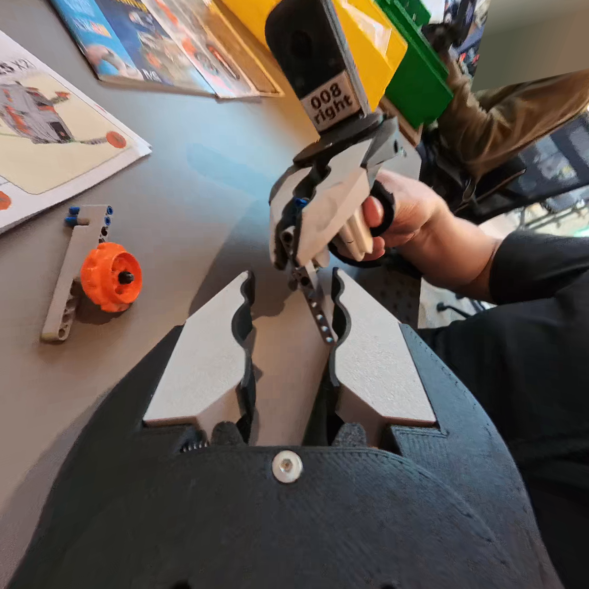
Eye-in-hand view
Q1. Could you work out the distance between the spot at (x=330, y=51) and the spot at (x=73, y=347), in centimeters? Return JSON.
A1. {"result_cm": 24.5}

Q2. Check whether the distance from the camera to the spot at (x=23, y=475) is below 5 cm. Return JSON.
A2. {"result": false}

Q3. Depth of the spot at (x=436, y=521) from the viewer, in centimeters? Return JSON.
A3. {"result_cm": 4.3}

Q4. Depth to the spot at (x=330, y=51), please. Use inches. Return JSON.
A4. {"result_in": 6.6}

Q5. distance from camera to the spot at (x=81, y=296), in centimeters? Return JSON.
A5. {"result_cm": 14.8}

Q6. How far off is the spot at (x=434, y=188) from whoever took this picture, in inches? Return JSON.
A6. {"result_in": 37.2}

